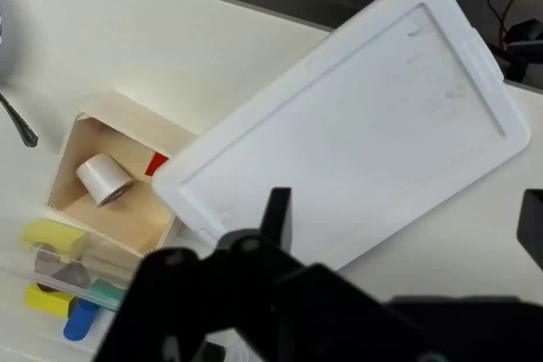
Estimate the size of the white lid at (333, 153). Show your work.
Real span ~ 33.0 cm
Opposite edges: (206, 241), (487, 48)
Span in the image = sqrt((487 - 206)**2 + (241 - 48)**2) = 341 px
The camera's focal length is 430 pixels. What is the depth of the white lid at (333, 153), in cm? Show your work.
Depth = focal length * real span / span in the image = 430 * 33.0 / 341 = 41.6 cm
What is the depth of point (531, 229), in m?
0.152
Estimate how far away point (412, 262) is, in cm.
50.0
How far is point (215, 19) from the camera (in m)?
0.423
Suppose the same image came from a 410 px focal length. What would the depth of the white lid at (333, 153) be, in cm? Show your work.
Depth = focal length * real span / span in the image = 410 * 33.0 / 341 = 39.7 cm
